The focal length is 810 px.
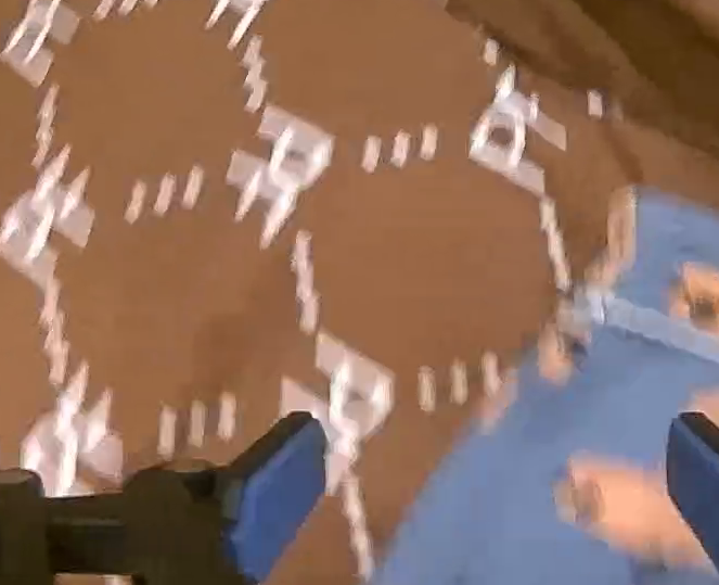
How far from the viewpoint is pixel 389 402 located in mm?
210

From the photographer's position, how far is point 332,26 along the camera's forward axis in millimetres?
233

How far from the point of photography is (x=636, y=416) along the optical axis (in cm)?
18.9

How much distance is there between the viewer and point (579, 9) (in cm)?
23.2

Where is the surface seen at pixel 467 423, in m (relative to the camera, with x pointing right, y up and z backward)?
(0.028, -0.034, -0.207)

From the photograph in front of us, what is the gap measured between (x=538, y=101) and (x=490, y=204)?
0.034m

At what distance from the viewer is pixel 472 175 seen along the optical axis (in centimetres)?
21.9

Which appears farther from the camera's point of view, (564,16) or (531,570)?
(564,16)

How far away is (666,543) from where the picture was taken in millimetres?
175

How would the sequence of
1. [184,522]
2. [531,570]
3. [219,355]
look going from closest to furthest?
[184,522] < [531,570] < [219,355]

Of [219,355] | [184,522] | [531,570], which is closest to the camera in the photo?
[184,522]

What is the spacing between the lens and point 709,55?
0.687 ft

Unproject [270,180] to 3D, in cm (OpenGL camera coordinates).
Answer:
(-2.5, 3.1, -22.3)

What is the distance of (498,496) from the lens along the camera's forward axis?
0.632ft

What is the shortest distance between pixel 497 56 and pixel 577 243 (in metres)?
0.060

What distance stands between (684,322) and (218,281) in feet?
0.403

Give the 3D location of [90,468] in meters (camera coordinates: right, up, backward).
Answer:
(-0.072, -0.046, -0.202)

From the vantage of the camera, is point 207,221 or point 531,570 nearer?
point 531,570

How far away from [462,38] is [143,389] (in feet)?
0.439

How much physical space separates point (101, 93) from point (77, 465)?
10.9 centimetres

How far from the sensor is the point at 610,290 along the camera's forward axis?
0.203 metres

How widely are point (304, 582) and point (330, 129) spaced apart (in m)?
0.123
